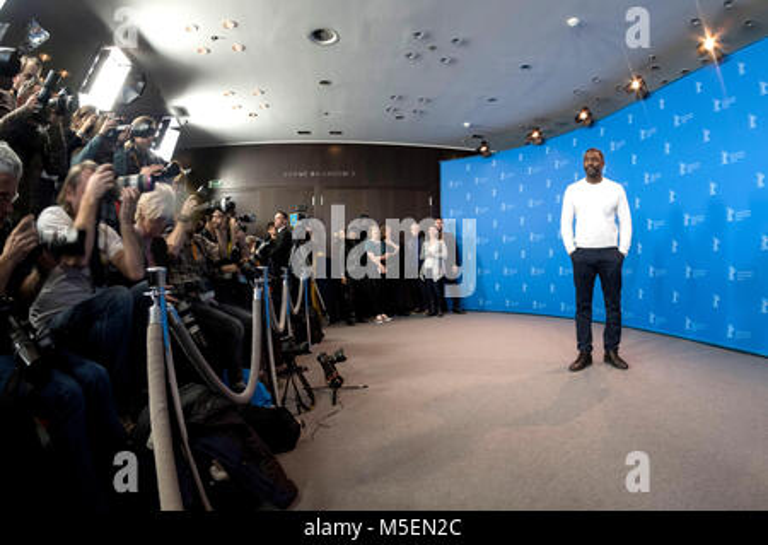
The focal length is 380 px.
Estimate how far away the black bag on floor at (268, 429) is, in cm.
176.2
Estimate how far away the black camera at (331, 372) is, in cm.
239.3
